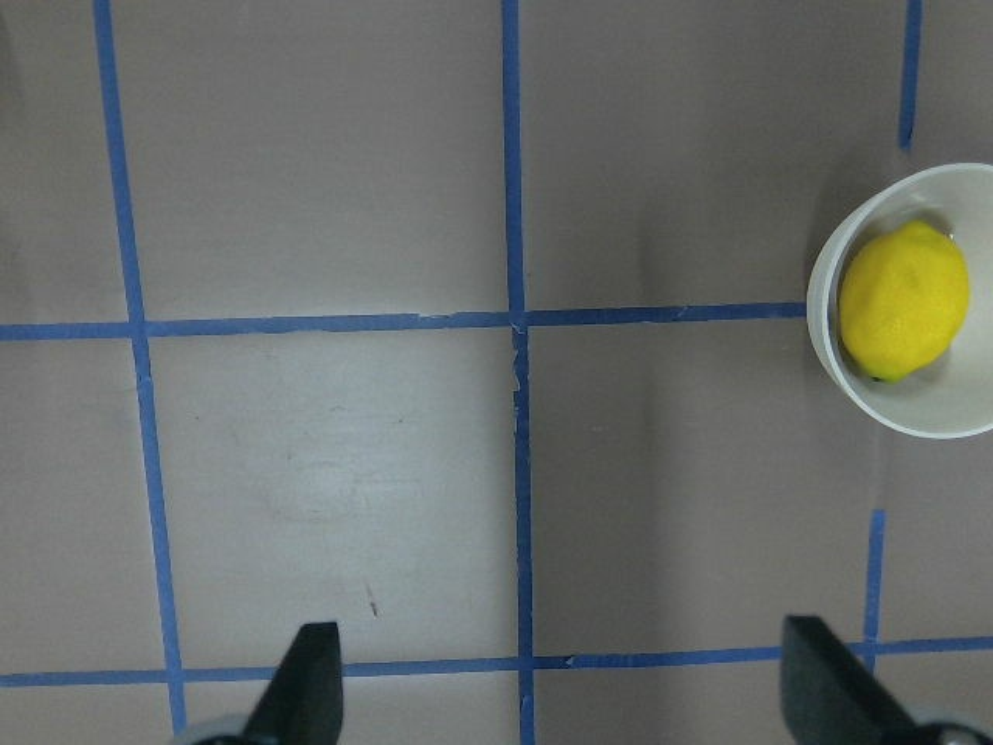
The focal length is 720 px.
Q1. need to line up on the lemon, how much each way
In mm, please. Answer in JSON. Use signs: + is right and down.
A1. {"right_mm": 212, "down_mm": -71}

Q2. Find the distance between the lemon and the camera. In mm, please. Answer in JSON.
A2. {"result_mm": 407}

